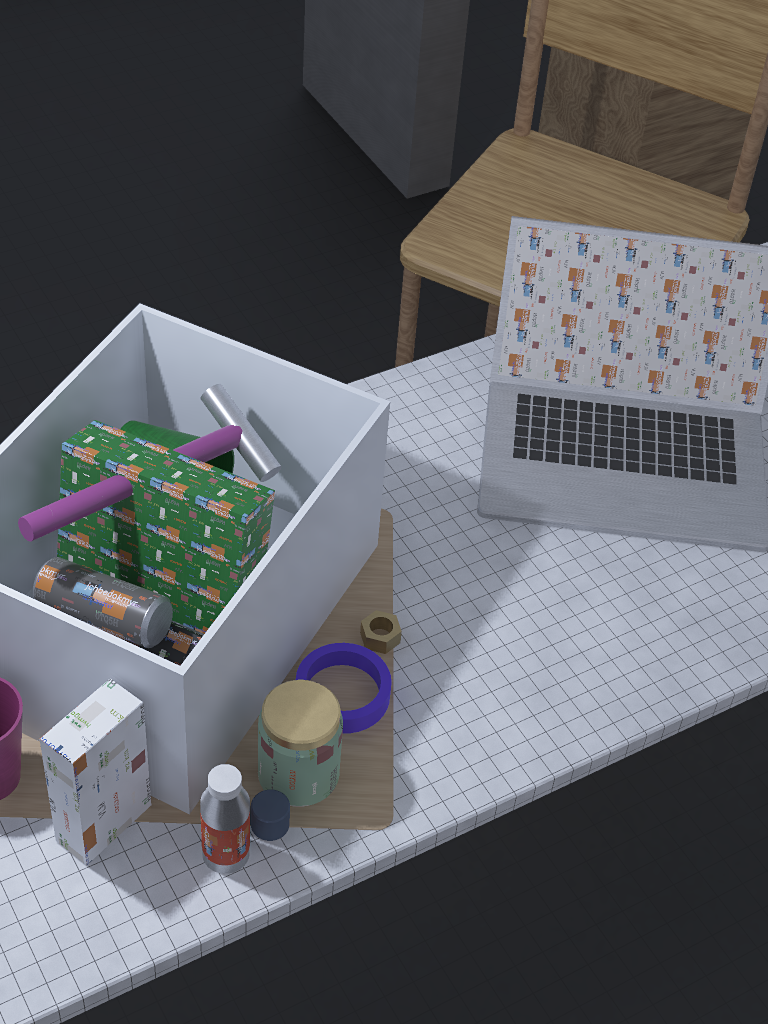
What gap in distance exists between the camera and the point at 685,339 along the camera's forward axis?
196.3cm

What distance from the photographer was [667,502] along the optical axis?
6.164ft

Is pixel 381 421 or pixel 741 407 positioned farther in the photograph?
pixel 741 407

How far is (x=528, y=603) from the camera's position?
1778 millimetres

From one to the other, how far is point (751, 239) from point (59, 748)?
7.514ft

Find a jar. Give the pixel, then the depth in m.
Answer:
(300, 741), 1.503 m

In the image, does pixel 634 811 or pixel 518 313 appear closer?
pixel 518 313

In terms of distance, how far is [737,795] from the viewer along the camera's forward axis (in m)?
2.389

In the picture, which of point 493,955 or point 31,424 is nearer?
point 31,424

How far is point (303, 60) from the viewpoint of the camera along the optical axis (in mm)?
3543

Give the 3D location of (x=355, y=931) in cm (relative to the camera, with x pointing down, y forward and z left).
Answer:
(56.7, 220.1, 3.8)

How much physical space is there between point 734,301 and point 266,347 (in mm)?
1232

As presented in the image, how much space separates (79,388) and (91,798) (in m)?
0.440

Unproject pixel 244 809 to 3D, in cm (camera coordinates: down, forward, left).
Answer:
(26.9, 147.1, 12.6)

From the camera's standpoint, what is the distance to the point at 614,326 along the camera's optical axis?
6.440ft

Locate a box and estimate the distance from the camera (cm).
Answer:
[97, 770], 144.4 cm

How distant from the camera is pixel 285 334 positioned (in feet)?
9.920

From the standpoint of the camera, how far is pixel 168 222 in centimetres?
323.1

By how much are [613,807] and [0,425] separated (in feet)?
4.058
